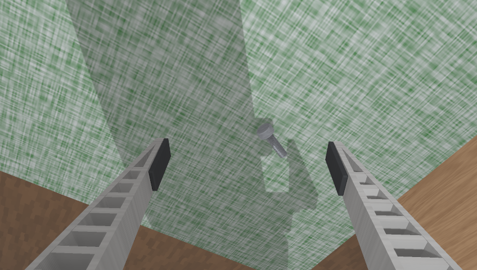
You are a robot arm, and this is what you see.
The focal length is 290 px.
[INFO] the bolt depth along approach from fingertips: 159 mm
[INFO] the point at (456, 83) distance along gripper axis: 183 mm
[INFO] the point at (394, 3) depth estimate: 266 mm
